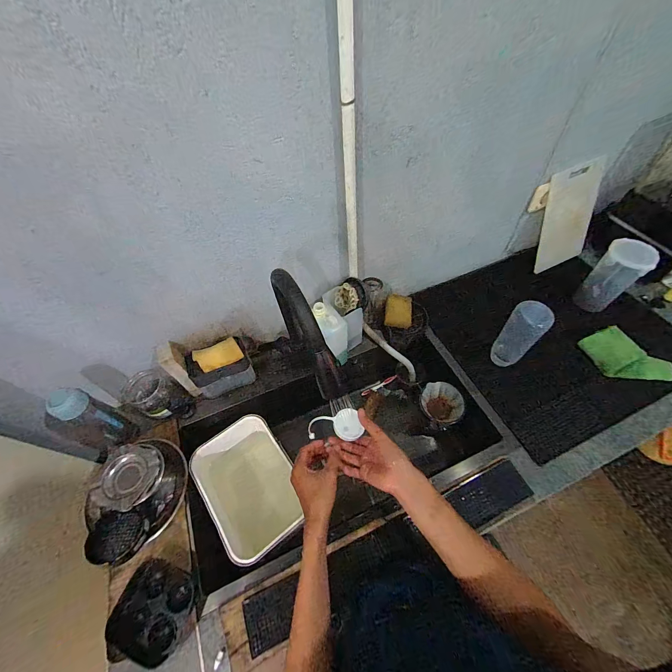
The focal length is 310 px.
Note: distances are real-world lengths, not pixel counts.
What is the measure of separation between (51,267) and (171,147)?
0.301 m

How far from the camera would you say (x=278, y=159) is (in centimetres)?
51.3

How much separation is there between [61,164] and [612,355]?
3.864 feet

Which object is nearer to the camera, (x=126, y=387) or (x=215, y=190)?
(x=215, y=190)

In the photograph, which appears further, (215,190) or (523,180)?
(523,180)

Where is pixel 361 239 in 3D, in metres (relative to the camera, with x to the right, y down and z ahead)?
(0.060, -0.231, 0.727)

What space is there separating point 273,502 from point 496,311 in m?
0.973

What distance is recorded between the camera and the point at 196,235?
1.795 ft

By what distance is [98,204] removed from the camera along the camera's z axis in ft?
1.493

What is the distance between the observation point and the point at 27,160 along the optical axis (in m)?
0.390

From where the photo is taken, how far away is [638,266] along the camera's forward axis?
0.755 m

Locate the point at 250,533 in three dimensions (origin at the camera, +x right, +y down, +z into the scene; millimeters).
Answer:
(-222, 513, 793)

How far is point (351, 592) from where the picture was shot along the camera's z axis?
58.2 cm

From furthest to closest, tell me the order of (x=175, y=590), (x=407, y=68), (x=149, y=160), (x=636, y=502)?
(x=636, y=502) → (x=175, y=590) → (x=407, y=68) → (x=149, y=160)

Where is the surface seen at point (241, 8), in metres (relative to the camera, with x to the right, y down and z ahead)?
(-0.111, -0.386, 0.360)

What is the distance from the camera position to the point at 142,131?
16.13 inches

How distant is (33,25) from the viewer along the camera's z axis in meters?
0.312

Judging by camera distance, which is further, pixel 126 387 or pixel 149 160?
pixel 126 387

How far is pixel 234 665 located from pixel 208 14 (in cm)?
94.1

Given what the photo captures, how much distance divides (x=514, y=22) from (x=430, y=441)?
3.141 feet

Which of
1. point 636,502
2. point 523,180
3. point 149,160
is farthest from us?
point 636,502

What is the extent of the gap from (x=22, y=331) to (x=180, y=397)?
1.068 ft

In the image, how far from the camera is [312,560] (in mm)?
468
